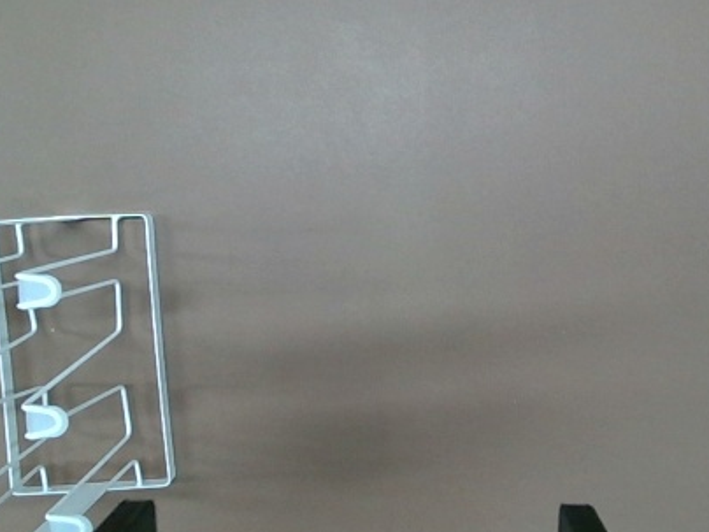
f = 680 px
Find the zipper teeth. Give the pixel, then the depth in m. no zipper teeth in view
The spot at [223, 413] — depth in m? 0.580
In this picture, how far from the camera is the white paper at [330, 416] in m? no white paper in view
